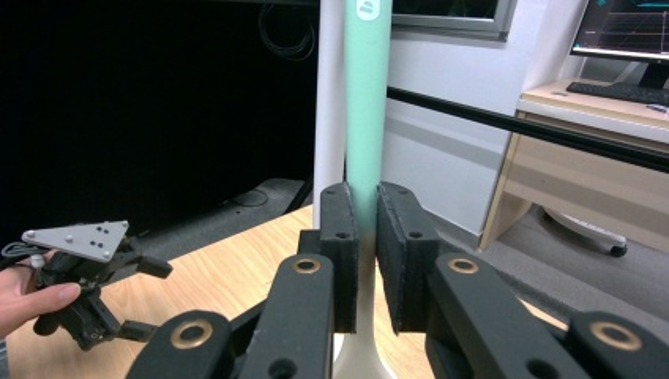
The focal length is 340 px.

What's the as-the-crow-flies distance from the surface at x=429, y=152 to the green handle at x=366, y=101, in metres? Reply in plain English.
The estimated distance from the green handle at x=366, y=101 to the surface at x=429, y=152 is 1.654 metres.
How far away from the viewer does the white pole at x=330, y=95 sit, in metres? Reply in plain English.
The camera is separated from the white pole at x=330, y=95 by 0.193 metres.
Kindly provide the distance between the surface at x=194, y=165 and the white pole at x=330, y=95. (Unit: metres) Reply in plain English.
The segment joining the surface at x=194, y=165 and the white pole at x=330, y=95 has a length of 1.519 metres.
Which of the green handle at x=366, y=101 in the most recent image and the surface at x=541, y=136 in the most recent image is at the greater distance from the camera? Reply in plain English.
Of the green handle at x=366, y=101 in the most recent image and the surface at x=541, y=136 in the most recent image, the more remote from the camera is the surface at x=541, y=136 in the most recent image.
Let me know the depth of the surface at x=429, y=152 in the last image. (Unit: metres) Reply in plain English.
The surface at x=429, y=152 in the last image is at a depth of 1.671 metres.
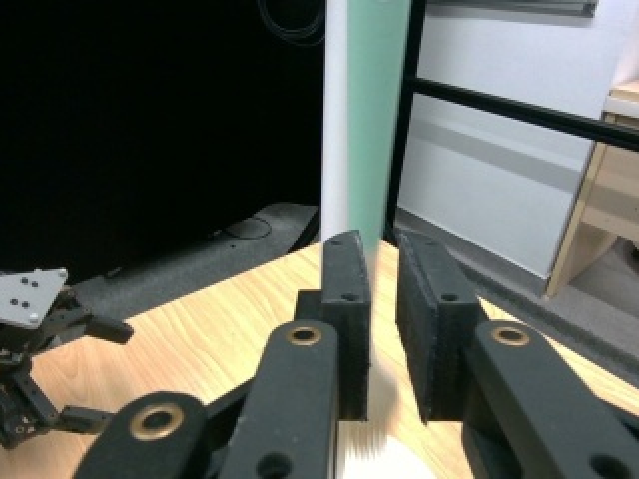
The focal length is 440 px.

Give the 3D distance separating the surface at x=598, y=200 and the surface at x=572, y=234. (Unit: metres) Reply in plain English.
Taking depth into account, the surface at x=598, y=200 and the surface at x=572, y=234 are 0.147 metres apart.
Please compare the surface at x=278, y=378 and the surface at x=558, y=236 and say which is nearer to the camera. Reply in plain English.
Out of the surface at x=278, y=378 and the surface at x=558, y=236, closest to the camera is the surface at x=278, y=378.
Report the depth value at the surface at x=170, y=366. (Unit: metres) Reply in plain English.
The surface at x=170, y=366 sits 0.492 metres from the camera.
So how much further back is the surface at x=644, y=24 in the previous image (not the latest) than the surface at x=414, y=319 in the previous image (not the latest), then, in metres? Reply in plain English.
The range offset of the surface at x=644, y=24 in the previous image (not the latest) beyond the surface at x=414, y=319 in the previous image (not the latest) is 1.126 metres.
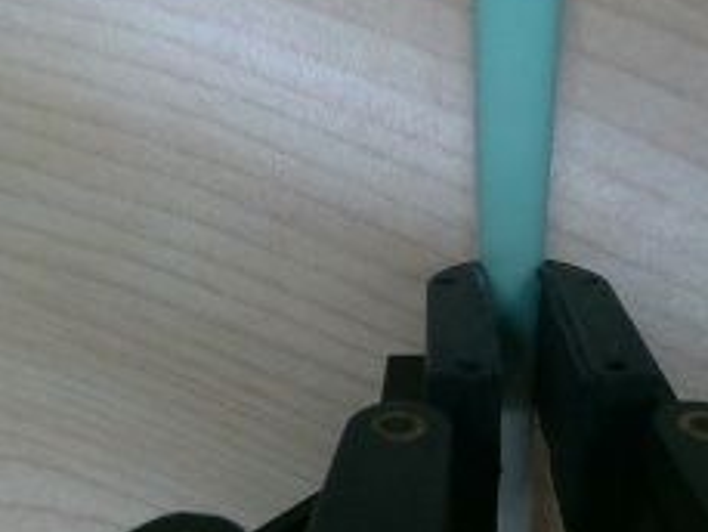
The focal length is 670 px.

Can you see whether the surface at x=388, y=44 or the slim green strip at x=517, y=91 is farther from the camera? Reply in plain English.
Looking at the surface at x=388, y=44 and the slim green strip at x=517, y=91, the one further back is the surface at x=388, y=44.
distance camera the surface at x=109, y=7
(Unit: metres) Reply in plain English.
The depth of the surface at x=109, y=7 is 0.123 metres.
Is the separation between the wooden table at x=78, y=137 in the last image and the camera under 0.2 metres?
Yes
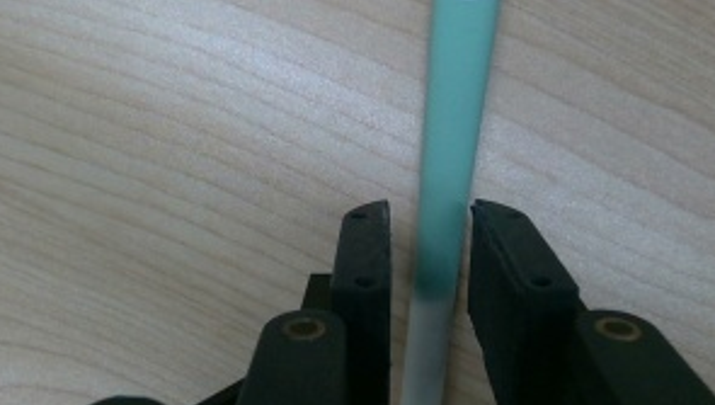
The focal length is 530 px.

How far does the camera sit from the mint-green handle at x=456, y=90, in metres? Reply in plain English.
The range from the camera to the mint-green handle at x=456, y=90 is 0.114 metres.
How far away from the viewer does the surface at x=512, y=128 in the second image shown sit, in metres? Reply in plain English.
The surface at x=512, y=128 in the second image shown has a depth from the camera of 1.420 metres.
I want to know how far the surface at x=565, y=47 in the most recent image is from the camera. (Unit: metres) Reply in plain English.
The range from the camera to the surface at x=565, y=47 in the most recent image is 0.117 metres.
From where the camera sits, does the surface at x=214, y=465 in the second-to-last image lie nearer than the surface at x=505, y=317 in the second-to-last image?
No
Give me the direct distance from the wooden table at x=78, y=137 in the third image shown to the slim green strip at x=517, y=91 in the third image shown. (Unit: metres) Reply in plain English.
Taking depth into account, the wooden table at x=78, y=137 in the third image shown and the slim green strip at x=517, y=91 in the third image shown are 0.078 metres apart.
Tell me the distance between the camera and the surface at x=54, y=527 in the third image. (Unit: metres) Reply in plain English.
The surface at x=54, y=527 in the third image lies at roughly 0.124 metres from the camera.
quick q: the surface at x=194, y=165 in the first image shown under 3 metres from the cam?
Yes
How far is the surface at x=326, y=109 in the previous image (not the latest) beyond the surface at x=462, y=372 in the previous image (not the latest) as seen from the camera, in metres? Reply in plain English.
The surface at x=326, y=109 in the previous image (not the latest) is more remote from the camera than the surface at x=462, y=372 in the previous image (not the latest) by 0.043 metres.
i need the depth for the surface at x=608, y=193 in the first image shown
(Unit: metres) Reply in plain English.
The camera is separated from the surface at x=608, y=193 in the first image shown by 1.182 metres.
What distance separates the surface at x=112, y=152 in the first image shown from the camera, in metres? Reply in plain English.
The z-distance from the camera to the surface at x=112, y=152 in the first image shown is 1.313 metres.
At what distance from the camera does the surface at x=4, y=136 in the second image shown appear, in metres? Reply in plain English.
The surface at x=4, y=136 in the second image shown sits 1.191 metres from the camera.
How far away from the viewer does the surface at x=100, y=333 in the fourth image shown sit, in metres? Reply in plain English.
The estimated depth of the surface at x=100, y=333 in the fourth image shown from the camera is 0.123 metres.
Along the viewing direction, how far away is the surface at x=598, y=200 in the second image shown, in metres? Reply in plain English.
As far as I can tell, the surface at x=598, y=200 in the second image shown is 1.290 metres from the camera.
